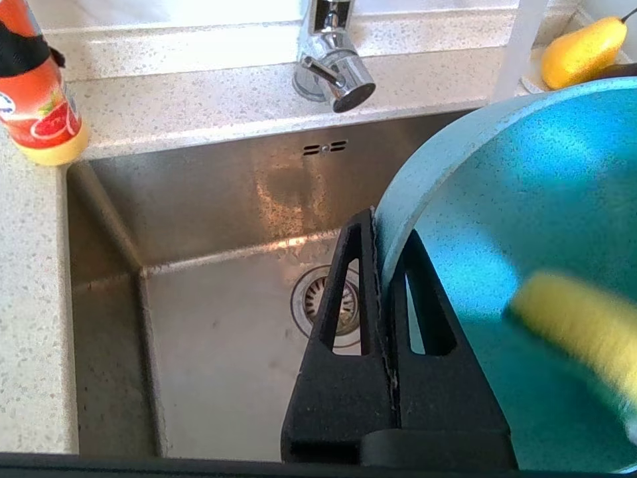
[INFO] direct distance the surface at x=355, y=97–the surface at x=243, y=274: 0.265 metres
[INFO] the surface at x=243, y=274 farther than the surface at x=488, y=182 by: 0.392 metres
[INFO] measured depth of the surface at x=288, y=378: 0.486 metres
